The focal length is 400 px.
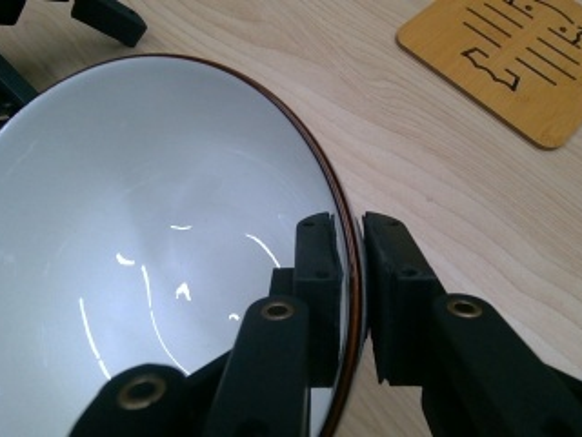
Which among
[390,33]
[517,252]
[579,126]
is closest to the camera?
[517,252]

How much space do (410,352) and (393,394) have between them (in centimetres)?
13.3

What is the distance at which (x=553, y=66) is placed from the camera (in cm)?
27.5

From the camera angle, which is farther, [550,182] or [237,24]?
[237,24]

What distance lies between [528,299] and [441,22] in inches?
8.29

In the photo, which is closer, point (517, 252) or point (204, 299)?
point (204, 299)

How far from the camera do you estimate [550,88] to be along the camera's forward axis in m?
0.266

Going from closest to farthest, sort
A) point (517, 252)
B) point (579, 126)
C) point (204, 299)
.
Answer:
point (204, 299), point (517, 252), point (579, 126)

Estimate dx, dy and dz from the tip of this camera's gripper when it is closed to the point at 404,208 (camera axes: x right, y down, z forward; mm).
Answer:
(52, -12, 120)

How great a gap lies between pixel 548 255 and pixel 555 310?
32 mm

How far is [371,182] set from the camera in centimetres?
23.9

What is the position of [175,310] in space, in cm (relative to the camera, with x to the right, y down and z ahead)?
(-5.0, 4.0, 17.7)

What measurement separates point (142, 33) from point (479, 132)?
237 mm

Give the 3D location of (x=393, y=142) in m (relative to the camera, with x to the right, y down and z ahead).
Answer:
(0.066, -0.049, 0.251)

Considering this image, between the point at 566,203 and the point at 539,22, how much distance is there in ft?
0.512

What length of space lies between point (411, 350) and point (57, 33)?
324 mm

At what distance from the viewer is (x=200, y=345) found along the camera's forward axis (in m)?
0.174

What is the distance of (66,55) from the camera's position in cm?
28.0

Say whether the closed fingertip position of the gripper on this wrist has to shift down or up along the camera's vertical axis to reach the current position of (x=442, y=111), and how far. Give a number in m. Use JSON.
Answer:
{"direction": "up", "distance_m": 0.078}

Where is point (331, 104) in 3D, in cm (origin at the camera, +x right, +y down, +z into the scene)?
(2.8, -7.6, 26.3)

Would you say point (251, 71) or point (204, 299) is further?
point (251, 71)

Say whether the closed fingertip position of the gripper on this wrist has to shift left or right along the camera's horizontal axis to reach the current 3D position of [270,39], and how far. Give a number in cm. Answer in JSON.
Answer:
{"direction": "left", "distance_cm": 3.1}

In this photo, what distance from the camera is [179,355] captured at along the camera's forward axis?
0.175 m

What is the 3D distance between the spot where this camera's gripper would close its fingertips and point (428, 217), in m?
0.135

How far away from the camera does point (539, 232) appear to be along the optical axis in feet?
0.740

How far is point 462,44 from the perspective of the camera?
0.926 ft

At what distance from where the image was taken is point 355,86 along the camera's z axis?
0.270 meters
